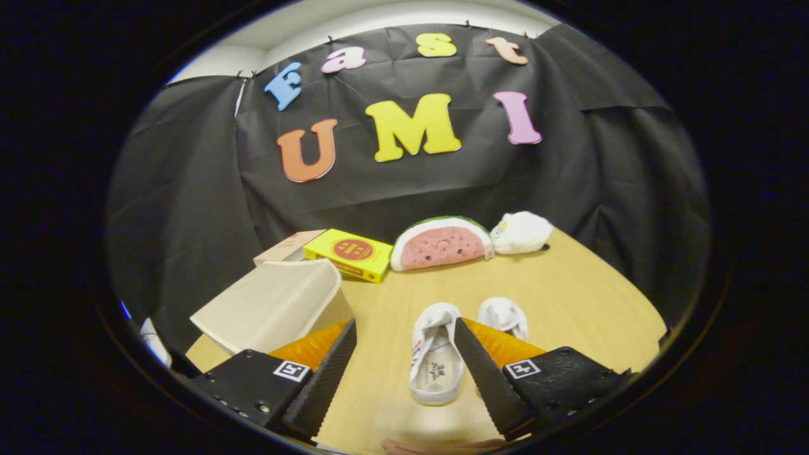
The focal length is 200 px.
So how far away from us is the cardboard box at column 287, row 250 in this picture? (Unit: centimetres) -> 57.3cm
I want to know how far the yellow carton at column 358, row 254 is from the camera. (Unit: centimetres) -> 60.2cm
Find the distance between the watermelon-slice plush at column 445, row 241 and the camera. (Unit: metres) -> 0.551m
